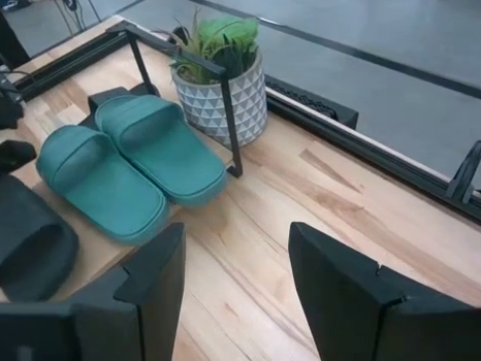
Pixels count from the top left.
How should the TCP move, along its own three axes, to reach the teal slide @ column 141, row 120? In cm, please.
9.7 centimeters to the left, 3.2 centimeters down, 35.1 centimeters forward

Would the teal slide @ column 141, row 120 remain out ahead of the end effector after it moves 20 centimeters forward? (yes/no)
yes

